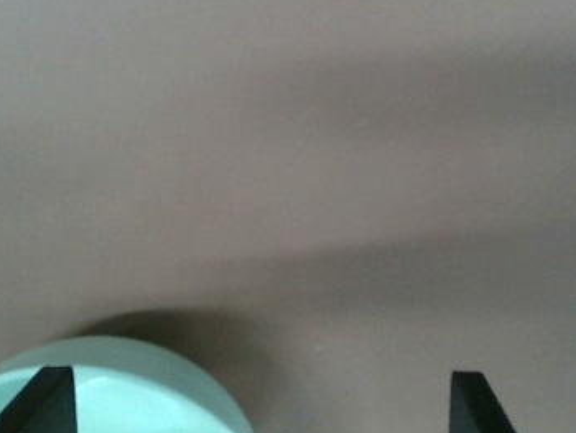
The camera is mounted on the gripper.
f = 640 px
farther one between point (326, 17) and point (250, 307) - point (250, 307)
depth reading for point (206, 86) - 9.2 inches
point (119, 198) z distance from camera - 9.8 inches
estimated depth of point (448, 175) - 9.6 inches
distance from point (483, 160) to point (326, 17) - 3.2 inches
